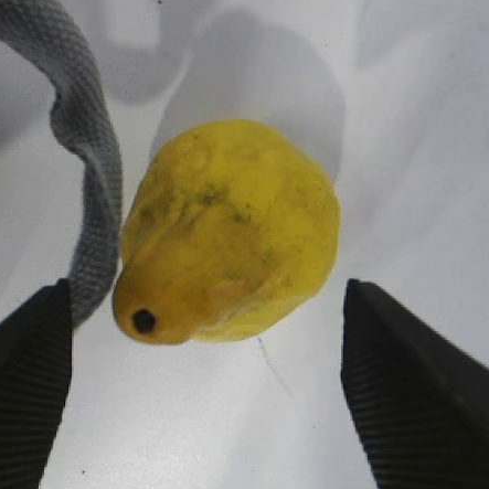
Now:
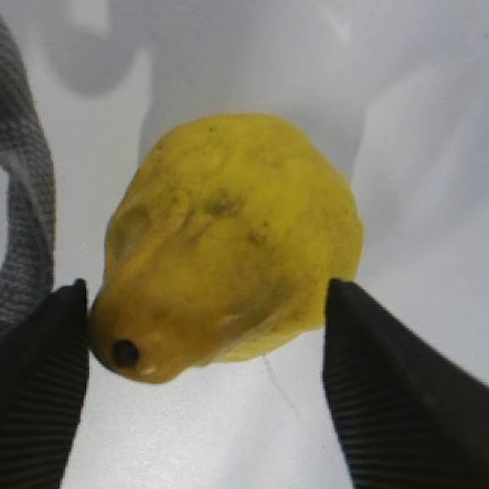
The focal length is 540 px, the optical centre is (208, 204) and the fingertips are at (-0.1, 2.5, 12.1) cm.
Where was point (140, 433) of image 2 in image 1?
[148, 413]
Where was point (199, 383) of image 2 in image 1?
[201, 365]
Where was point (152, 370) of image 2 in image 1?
[167, 331]
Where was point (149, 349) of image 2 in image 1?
[162, 313]
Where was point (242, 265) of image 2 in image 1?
[232, 240]
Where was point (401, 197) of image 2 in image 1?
[378, 190]
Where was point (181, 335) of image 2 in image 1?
[187, 299]
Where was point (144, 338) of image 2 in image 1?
[157, 305]
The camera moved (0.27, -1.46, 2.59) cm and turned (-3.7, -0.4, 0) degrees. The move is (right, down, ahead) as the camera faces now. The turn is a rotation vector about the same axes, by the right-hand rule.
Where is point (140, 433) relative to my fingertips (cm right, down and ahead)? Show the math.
Same point in image 1: (148, 413)
Lens distortion: small
Without the rotation = (148, 413) rotated by (3.7, 0.4, 0) degrees = (153, 374)
Disparity in y = 374 - 433 = -59 px
Pixels from centre = 374 - 204 = 170 px
Depth = (focal length * move down - pixels from centre * move ahead) / disparity = (540 * (-1.46) - 170 * 2.59) / (-59) = (-788.4 - 440.3) / (-59) = -1228.7 / (-59) = 20.8 cm
Right of the camera = (x - centre x) * depth / focal length = (140 - 208) * 20.8 / 540 = -2.6 cm
Down from the camera = (y - centre y) * depth / focal length = (433 - 204) * 20.8 / 540 = 8.8 cm
From the fingertips = (right, down, depth) - fingertips = (-2.6, 8.8, 20.8) - (-0.1, 2.5, 12.1) = (-2.5, 6.3, 8.7) cm
Between the fingers? no
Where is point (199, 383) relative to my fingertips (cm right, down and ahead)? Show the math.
Same point in image 1: (201, 365)
Lens distortion: small
Without the rotation = (201, 365) rotated by (3.7, 0.4, 0) degrees = (205, 328)
Disparity in y = 328 - 383 = -55 px
Pixels from centre = 328 - 204 = 124 px
Depth = (focal length * move down - pixels from centre * move ahead) / disparity = (540 * (-1.46) - 124 * 2.59) / (-55) = (-788.4 - 321.16) / (-55) = -1109.56 / (-55) = 20.2 cm
Right of the camera = (x - centre x) * depth / focal length = (199 - 208) * 20.2 / 540 = -0.3 cm
Down from the camera = (y - centre y) * depth / focal length = (383 - 204) * 20.2 / 540 = 6.7 cm
From the fingertips = (right, down, depth) - fingertips = (-0.3, 6.7, 20.2) - (-0.1, 2.5, 12.1) = (-0.2, 4.2, 8.1) cm
Between the fingers? no
